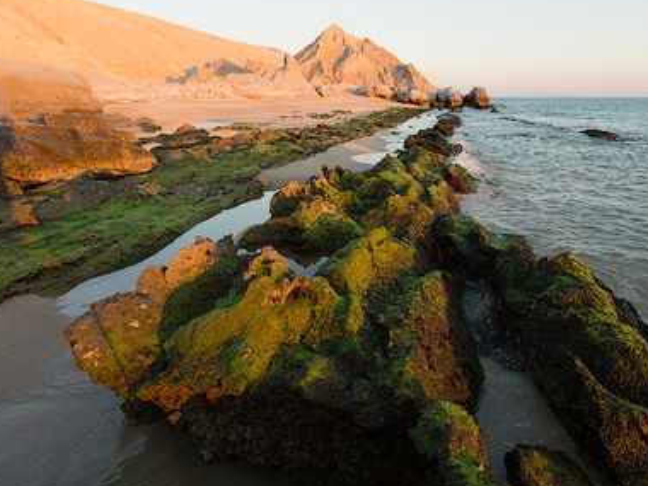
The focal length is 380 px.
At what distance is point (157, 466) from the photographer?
11.7ft

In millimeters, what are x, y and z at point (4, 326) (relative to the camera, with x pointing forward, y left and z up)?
(6146, 4352, -1205)

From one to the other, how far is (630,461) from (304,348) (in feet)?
10.5

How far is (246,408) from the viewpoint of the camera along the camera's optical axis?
3632mm

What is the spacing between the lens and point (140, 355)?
4285mm

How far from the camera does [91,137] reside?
15.2 m

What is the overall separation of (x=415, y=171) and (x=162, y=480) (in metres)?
10.9

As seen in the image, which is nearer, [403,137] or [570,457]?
[570,457]

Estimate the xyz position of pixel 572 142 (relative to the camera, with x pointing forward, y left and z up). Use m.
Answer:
(26.13, -19.08, 7.74)

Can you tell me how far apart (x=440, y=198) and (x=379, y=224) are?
8.66 feet

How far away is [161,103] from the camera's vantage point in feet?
148

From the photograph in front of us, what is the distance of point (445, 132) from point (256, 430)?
2921cm

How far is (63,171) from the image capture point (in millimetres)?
14225

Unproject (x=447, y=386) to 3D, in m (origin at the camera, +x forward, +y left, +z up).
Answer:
(3.68, -1.32, -1.50)

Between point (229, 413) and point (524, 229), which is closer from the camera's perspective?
point (229, 413)

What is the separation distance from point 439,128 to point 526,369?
1051 inches

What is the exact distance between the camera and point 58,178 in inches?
554

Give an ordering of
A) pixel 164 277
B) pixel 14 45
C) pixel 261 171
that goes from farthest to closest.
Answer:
pixel 14 45 → pixel 261 171 → pixel 164 277

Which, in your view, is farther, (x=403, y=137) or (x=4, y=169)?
(x=403, y=137)

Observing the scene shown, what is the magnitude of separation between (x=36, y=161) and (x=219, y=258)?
35.2 ft

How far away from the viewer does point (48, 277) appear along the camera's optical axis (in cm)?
752

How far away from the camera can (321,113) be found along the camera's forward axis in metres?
41.9

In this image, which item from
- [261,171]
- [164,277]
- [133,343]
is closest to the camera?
[133,343]
